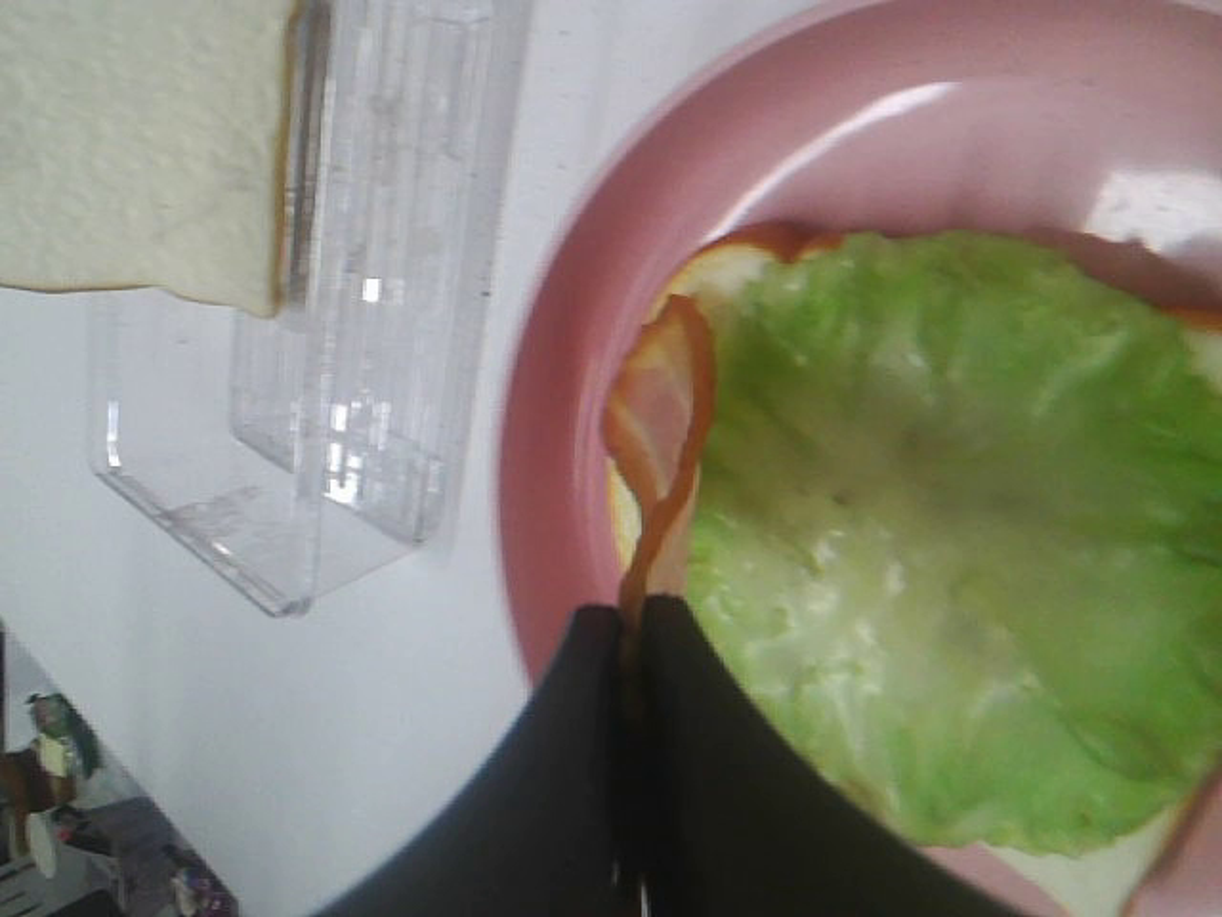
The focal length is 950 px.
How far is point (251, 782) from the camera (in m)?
0.410
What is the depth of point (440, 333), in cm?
29.4
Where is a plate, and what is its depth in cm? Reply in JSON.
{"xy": [1058, 123], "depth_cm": 17.2}
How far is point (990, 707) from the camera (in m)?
0.169
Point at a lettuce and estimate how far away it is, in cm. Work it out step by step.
Position in the image: (957, 568)
Edges: (954, 232), (954, 843)
Apparent size = 843 - 232 = 611 px
Physical size ≈ 11.3 cm
Depth = focal length * physical size / apparent size = 950 * 11.3 / 611 = 17.6 cm
